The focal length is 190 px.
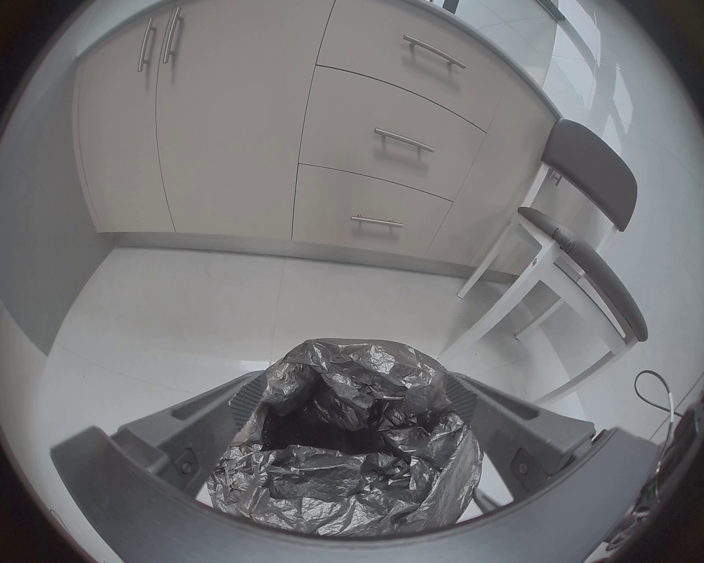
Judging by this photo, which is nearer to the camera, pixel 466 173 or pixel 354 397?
pixel 354 397

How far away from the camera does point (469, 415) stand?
62mm

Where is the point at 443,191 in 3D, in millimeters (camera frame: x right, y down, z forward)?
(265, -262, 486)

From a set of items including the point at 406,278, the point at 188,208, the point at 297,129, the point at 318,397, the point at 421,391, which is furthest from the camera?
the point at 406,278

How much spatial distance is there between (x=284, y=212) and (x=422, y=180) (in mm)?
379

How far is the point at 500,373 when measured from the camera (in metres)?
0.51

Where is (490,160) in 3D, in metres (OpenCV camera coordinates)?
(0.399, -0.354, 0.415)

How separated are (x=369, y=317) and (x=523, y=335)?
717 mm

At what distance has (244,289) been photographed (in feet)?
1.67

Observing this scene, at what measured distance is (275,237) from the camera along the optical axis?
528 mm

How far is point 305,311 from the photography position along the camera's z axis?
0.52m

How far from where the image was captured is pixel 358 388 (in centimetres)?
14.8

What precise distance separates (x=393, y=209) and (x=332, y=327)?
1.211ft

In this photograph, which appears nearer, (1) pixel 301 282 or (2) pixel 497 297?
(1) pixel 301 282

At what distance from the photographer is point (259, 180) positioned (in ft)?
1.33

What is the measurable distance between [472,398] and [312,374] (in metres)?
0.15

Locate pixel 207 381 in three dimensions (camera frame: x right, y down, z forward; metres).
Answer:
(-0.308, 0.211, 0.314)

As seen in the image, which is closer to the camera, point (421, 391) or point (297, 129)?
point (421, 391)

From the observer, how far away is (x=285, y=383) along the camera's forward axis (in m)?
0.16

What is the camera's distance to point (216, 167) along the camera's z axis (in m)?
0.35

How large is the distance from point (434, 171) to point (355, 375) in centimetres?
52.1

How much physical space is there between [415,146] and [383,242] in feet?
0.97

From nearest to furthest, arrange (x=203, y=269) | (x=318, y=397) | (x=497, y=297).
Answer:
(x=318, y=397)
(x=203, y=269)
(x=497, y=297)
